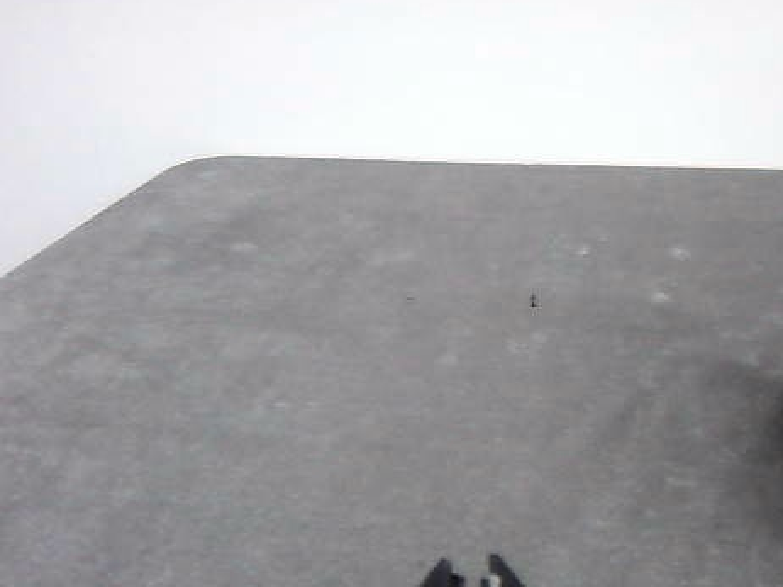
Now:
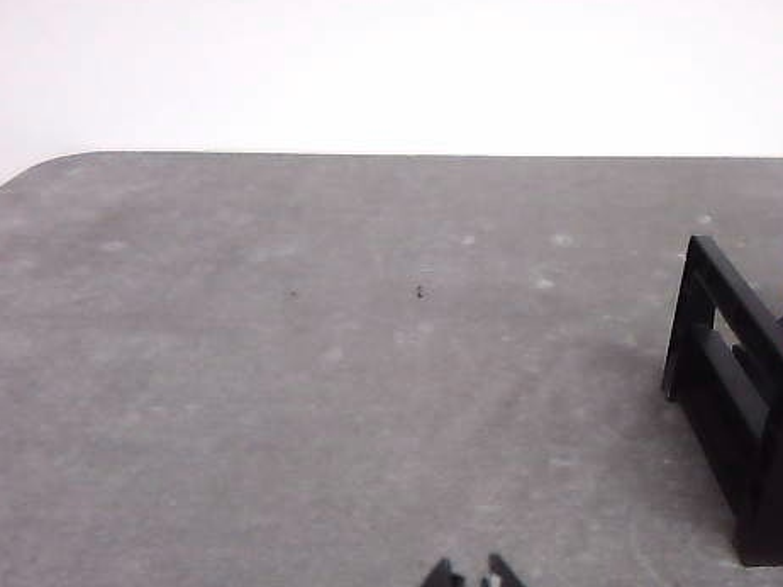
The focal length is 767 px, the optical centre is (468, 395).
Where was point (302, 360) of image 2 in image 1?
[418, 364]
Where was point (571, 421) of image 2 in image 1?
[689, 440]
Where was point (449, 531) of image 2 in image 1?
[561, 544]
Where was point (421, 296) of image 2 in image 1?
[534, 305]
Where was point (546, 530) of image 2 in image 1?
[661, 550]
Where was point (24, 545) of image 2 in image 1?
[159, 526]
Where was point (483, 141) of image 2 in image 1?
[601, 151]
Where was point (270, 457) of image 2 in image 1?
[386, 457]
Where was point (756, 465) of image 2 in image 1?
out of view
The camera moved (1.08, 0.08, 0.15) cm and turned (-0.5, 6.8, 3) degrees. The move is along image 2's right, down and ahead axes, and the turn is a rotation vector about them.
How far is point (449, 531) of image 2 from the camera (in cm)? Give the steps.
Match in image 1: (561, 544)
Lens distortion: small
Without the rotation = (561, 544) rotated by (0.5, -6.8, -3) degrees = (477, 533)
Shift in x = 477 - 449 = 28 px
Pixels from centre = 477 - 468 = 9 px
Depth = (focal length × move right - pixels from centre × move ahead) / shift = (767 × 1.08 - 9 × 0.15) / 28 = (828.36 - 1.35) / 28 = 827.01 / 28 = 29.5 cm
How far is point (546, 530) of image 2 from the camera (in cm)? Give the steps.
Match in image 1: (661, 550)
Lens distortion: small
Without the rotation = (661, 550) rotated by (0.5, -6.8, -3) degrees = (574, 532)
Shift in x = 574 - 546 = 28 px
Pixels from centre = 574 - 468 = 106 px
Depth = (focal length × move right - pixels from centre × move ahead) / shift = (767 × 1.08 - 106 × 0.15) / 28 = (828.36 - 15.9) / 28 = 812.46 / 28 = 29.0 cm
